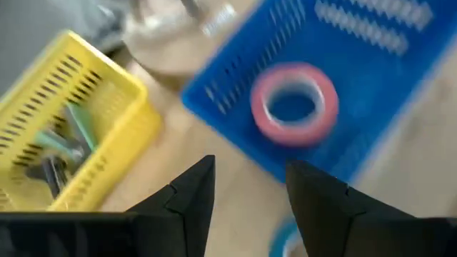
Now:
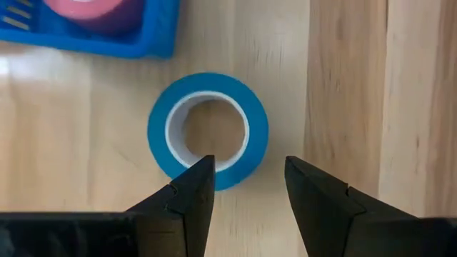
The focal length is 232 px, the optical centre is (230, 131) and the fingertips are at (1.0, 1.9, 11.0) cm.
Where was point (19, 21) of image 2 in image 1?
[223, 108]
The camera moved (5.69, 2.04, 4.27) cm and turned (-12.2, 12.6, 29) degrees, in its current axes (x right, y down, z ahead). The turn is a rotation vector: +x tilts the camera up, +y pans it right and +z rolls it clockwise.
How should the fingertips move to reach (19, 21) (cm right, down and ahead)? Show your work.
Match in image 1: (223, 108)
Lens distortion: small
Corrected for the turn = (223, 108) rotated by (12.2, -12.6, -29) degrees = (147, 77)
Shift in x = 147 - 19 = 128 px
Pixels from centre = 147 - 230 = -83 px
Depth = (focal length * move right - pixels from centre * move ahead) / shift = (232 * 5.69 - (-83) * 4.27) / 128 = (1320.08 - (-354.41)) / 128 = 1674.49 / 128 = 13.1 cm
Right of the camera = (x - centre x) * depth / focal length = (19 - 230) * 13.1 / 232 = -11.9 cm
Down from the camera = (y - centre y) * depth / focal length = (21 - 131) * 13.1 / 232 = -6.2 cm
Offset = (right, down, depth) - fingertips = (-11.9, -6.2, 13.1) - (1.0, 1.9, 11.0) = (-12.9, -8.1, 2.1) cm
If I closed now, would that point be between the fingertips? no
